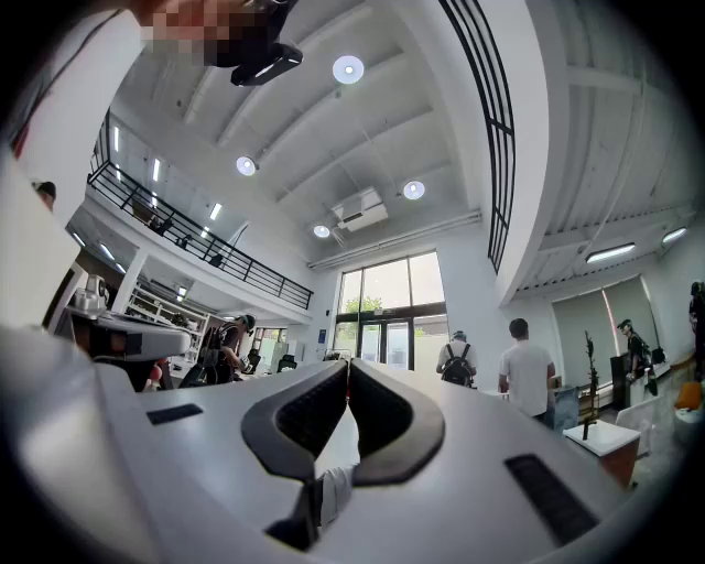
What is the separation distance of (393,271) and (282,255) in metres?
4.019

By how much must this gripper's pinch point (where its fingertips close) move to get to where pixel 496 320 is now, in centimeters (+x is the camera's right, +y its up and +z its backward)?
(311.6, -81.9, -278.1)

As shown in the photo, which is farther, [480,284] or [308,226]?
[308,226]

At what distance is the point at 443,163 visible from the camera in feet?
12.091

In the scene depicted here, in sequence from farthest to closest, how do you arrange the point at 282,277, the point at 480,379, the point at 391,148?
1. the point at 282,277
2. the point at 391,148
3. the point at 480,379

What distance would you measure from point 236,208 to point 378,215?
15.774 feet

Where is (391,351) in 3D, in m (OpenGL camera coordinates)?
(1.042, -1.926, -4.166)

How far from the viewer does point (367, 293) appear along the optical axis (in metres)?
5.407

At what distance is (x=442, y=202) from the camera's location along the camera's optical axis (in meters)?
4.681

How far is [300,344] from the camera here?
5463 mm

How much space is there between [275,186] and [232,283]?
3554mm

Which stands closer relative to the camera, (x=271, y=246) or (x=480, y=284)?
(x=480, y=284)

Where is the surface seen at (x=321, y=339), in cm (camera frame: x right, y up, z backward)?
(-103.9, -199.3, -527.7)

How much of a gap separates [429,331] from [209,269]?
5757 mm

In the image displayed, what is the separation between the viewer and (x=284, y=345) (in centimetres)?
548.1

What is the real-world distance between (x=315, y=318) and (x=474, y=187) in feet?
20.205

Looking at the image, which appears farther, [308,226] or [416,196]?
[308,226]

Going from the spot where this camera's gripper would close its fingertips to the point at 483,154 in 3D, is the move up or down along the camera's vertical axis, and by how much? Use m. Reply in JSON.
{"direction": "up", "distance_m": 2.319}

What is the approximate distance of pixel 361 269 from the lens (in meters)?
5.978

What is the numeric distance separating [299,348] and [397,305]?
11.829 ft

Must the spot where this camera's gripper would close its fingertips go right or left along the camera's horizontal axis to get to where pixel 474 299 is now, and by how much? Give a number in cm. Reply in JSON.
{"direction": "right", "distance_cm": 283.3}

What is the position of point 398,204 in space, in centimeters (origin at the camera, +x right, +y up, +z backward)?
(150.0, 247.8, -508.1)

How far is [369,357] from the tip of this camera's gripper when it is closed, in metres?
4.838

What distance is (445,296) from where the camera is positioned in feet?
12.379

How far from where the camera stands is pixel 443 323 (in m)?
3.771

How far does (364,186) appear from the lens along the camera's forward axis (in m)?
4.736

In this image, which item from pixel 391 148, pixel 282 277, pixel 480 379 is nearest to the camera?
pixel 480 379
